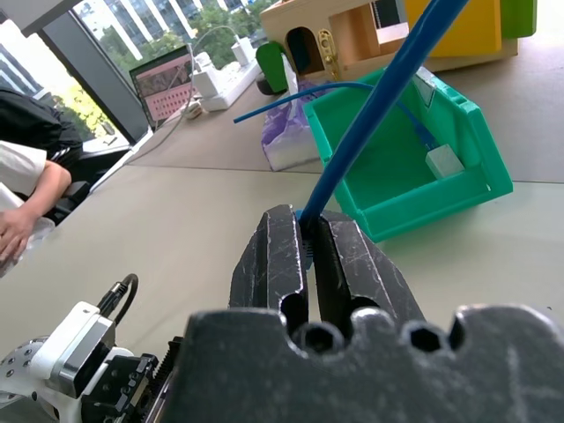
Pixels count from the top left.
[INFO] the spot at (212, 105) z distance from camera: 28.1 inches
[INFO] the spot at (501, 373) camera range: 1.8 inches
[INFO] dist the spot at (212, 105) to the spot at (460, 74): 18.2 inches
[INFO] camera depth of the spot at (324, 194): 3.3 inches
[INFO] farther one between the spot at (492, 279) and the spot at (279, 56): the spot at (279, 56)
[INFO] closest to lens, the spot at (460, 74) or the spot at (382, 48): the spot at (460, 74)
